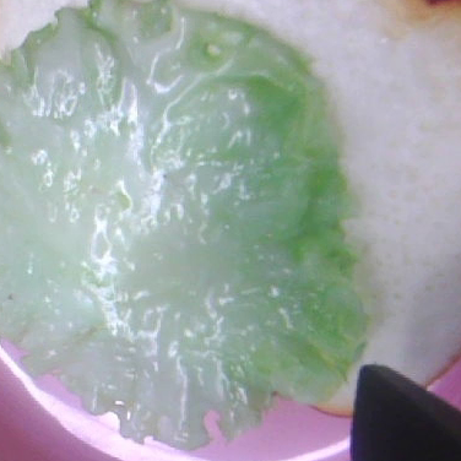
Question: Should the TCP slide left or right to align with the bread located at [412, 172]?
Answer: right

Question: Determine the axial distance between the fingertips and the bread located at [412, 172]. (in mm) Digits only.
Answer: 23

Question: Is the lettuce located at [153, 234] less than 30 millimeters away from the gripper tips or not?
Answer: no

